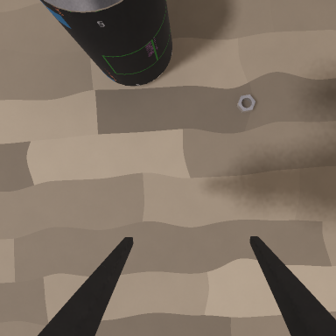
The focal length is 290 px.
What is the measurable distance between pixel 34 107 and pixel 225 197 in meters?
0.182

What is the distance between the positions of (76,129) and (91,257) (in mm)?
110

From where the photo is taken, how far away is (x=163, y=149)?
0.814 feet

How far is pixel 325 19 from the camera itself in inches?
9.40

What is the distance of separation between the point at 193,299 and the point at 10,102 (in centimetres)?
23.0

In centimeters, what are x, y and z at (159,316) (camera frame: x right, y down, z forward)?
(-0.7, 12.6, 24.6)

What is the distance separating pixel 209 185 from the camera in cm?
24.4

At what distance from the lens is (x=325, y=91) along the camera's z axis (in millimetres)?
238

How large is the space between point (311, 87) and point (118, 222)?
0.200 meters

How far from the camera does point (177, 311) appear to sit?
0.245 metres

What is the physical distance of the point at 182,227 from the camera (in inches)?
9.67

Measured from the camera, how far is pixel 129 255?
0.817 ft

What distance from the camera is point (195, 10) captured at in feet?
0.812

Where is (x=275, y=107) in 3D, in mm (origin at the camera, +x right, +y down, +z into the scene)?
(92, -51, 241)

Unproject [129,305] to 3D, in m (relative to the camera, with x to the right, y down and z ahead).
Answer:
(-0.032, 0.117, 0.248)

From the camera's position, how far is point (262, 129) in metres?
0.241

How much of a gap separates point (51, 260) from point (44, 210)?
4.3cm
